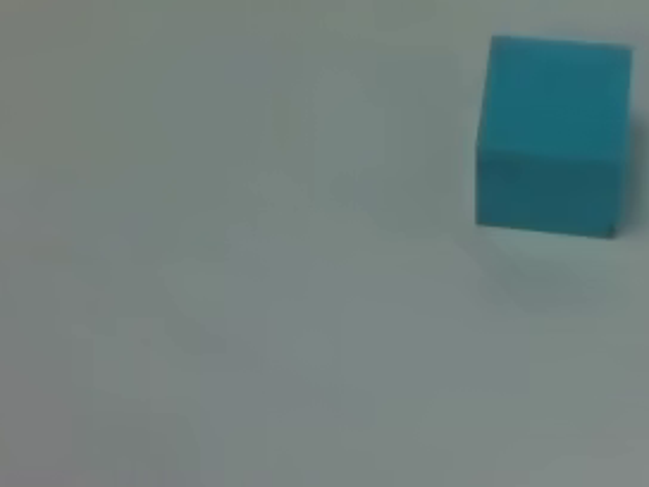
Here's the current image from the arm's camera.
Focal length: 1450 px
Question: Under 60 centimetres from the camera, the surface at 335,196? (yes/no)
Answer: yes

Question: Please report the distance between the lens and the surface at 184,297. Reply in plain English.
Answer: That's 41.4 centimetres.

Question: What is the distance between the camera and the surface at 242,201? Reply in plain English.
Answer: It's roughly 43.2 centimetres from the lens.

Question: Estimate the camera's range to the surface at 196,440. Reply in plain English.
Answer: I'd say 38.9 centimetres.

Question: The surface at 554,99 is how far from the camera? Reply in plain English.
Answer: I'd estimate 39.7 centimetres.

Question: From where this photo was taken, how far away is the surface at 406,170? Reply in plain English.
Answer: Close to 43.4 centimetres.

